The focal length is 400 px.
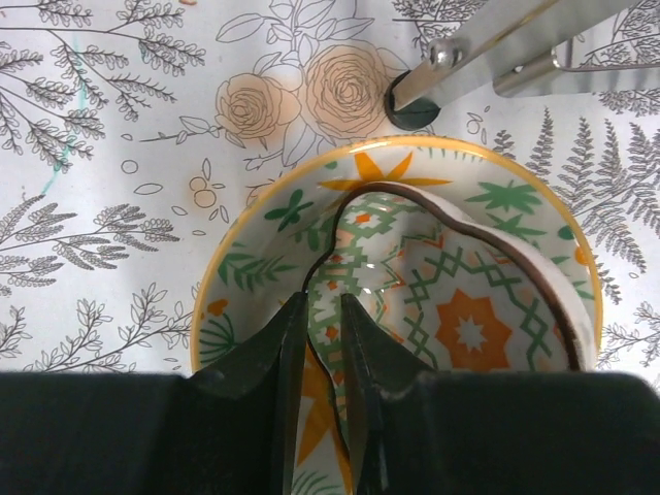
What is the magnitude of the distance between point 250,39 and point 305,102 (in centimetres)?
3.3

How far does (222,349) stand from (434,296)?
0.254ft

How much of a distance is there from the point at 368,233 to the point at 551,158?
3.93 inches

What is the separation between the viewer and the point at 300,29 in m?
0.163

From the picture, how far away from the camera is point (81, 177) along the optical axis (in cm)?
16.2

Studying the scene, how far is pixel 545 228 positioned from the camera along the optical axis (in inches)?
4.62

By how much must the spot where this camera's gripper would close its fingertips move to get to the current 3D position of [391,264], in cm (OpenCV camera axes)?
(2.7, -1.4, 1.1)

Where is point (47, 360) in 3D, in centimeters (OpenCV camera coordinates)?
(-12.4, 4.6, 17.3)

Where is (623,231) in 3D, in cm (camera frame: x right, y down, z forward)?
(14.3, -1.1, 19.4)

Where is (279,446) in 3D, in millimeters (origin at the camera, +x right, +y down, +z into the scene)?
(-9, 34, 71)

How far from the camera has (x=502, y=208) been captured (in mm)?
120

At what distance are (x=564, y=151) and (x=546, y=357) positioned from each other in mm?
123

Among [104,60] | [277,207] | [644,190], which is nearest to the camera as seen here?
[277,207]

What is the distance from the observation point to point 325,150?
0.564ft

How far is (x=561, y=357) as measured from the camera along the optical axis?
0.317 ft

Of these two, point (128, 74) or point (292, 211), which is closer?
point (292, 211)

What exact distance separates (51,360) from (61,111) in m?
0.105

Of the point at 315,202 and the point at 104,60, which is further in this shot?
the point at 104,60

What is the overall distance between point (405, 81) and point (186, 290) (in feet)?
0.407

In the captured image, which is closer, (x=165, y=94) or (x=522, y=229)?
(x=522, y=229)

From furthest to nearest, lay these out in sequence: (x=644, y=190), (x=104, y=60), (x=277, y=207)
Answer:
(x=644, y=190) > (x=104, y=60) > (x=277, y=207)

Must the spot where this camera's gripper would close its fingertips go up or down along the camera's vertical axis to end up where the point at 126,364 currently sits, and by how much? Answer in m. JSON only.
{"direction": "down", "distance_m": 0.031}

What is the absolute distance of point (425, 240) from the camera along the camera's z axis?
14.4cm

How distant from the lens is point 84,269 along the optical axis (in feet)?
0.552

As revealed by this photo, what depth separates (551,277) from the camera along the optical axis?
10.2cm

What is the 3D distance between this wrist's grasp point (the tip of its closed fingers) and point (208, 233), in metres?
0.060

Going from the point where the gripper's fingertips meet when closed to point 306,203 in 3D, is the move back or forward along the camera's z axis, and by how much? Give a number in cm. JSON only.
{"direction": "back", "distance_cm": 2.5}
